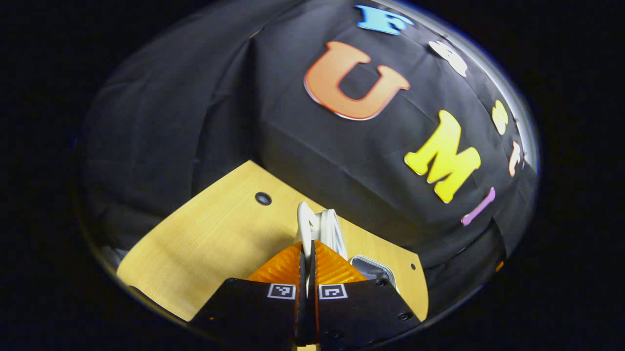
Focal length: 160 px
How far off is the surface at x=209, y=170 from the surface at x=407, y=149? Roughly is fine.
Roughly 0.74 m.
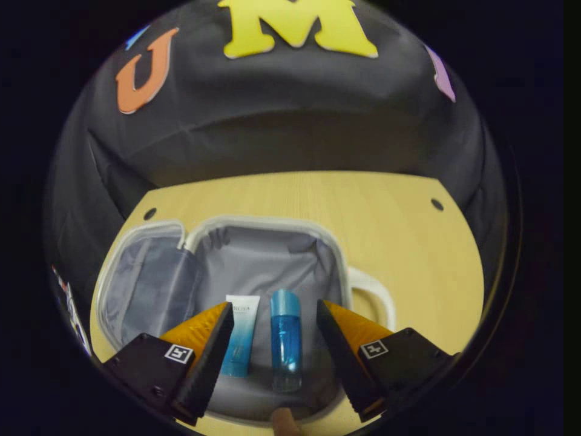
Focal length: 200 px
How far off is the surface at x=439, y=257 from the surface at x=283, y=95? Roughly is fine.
Roughly 0.53 m.
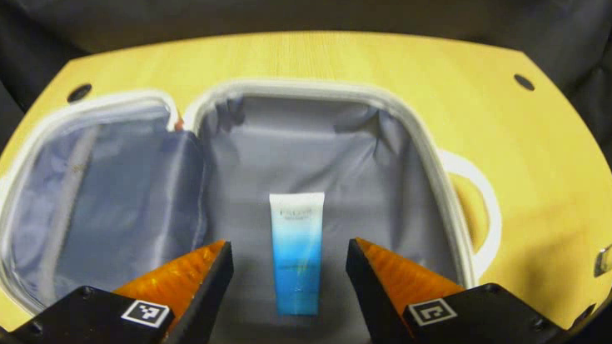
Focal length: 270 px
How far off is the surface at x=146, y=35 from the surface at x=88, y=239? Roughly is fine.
Roughly 0.38 m.
